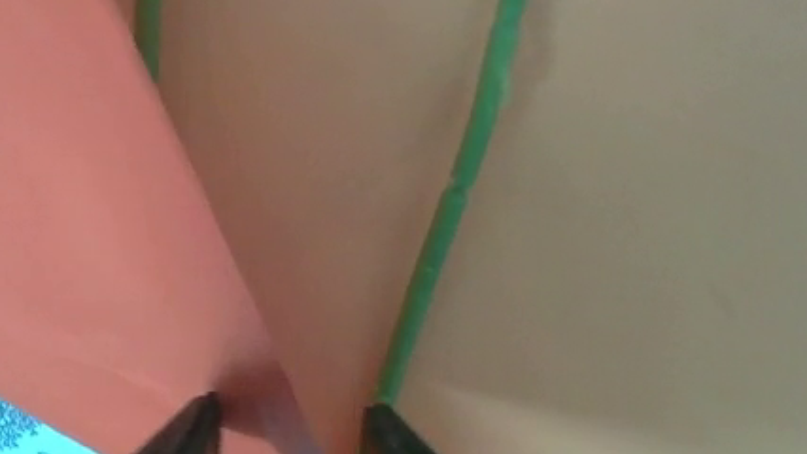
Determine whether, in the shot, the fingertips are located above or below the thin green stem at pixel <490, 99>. Below
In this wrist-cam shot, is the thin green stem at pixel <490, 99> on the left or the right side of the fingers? Right
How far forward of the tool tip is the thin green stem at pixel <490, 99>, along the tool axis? 42 millimeters
